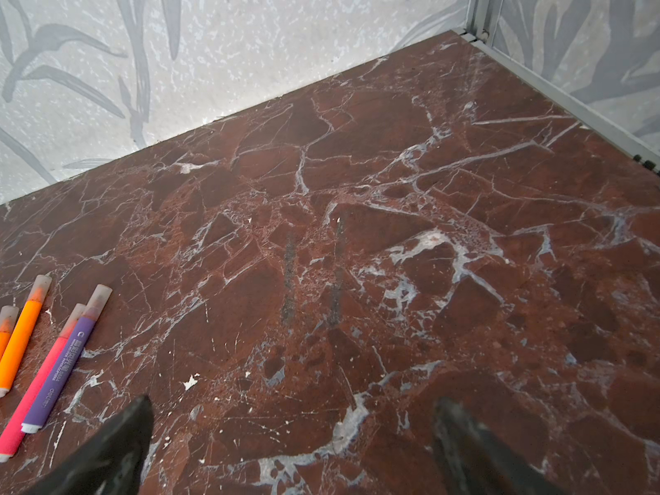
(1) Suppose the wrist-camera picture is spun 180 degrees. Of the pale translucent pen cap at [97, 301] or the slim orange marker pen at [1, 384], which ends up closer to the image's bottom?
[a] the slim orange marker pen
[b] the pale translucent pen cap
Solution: [b]
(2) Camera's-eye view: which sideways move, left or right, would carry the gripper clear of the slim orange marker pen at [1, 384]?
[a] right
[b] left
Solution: [a]
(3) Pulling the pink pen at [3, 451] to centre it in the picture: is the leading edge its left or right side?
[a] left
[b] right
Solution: [b]
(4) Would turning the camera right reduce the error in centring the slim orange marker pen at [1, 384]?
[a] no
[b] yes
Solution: [a]
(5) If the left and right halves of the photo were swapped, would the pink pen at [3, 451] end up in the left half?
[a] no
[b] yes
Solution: [a]
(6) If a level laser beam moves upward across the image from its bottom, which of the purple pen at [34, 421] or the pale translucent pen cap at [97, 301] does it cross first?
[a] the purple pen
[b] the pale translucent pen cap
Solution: [a]
